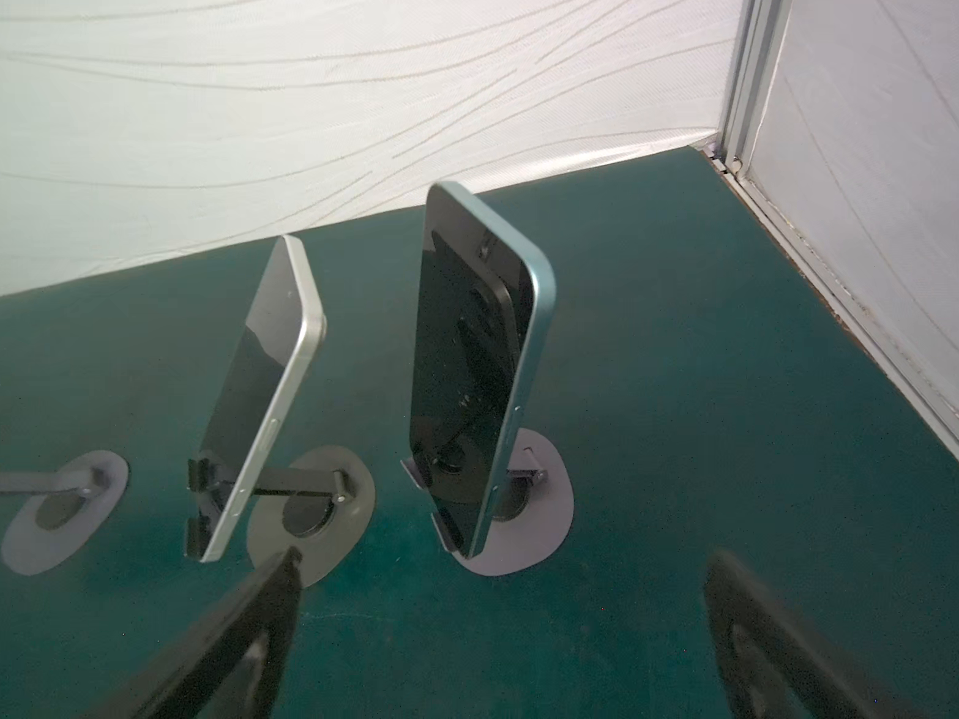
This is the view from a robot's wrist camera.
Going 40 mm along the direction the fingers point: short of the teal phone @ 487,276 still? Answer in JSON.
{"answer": true}

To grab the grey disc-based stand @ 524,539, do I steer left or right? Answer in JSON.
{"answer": "right"}

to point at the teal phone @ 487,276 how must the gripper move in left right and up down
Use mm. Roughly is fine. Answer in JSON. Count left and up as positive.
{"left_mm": 4, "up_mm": 41}

